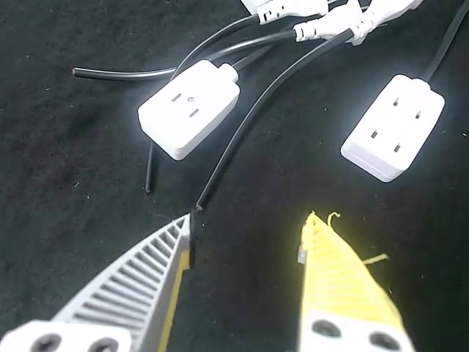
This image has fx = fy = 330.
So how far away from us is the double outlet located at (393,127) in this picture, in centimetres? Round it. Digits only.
15

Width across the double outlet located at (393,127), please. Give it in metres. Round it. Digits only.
0.03

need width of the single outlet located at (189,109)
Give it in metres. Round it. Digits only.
0.03

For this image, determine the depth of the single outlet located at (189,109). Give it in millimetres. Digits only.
164

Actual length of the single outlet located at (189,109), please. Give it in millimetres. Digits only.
57

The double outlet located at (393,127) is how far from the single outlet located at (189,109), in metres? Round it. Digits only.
0.10

